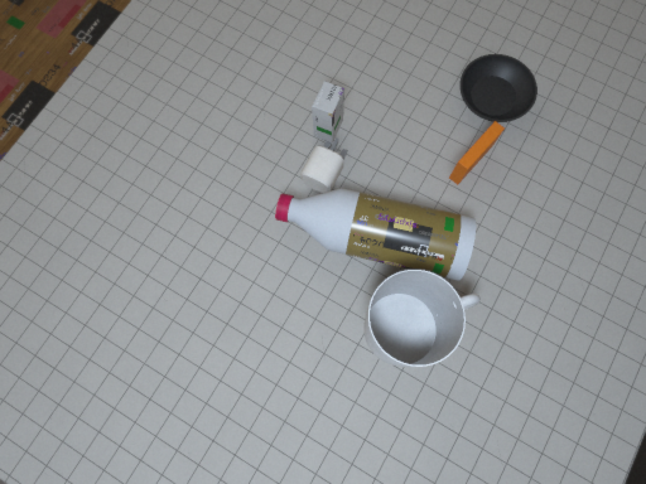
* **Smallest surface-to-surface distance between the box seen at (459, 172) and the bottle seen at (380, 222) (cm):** 5.0
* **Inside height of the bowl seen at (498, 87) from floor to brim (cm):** 1.8
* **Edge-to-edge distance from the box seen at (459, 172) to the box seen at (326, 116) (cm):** 14.3
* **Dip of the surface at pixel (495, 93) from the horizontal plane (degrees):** 0
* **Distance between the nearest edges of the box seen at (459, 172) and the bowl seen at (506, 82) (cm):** 1.3
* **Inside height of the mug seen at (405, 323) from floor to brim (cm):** 10.6
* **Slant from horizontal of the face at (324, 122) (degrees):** 90
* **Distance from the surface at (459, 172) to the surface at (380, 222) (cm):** 12.4
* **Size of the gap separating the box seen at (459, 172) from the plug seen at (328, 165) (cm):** 12.2
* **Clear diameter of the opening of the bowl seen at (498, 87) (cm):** 8.5
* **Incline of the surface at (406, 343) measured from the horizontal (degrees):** 0
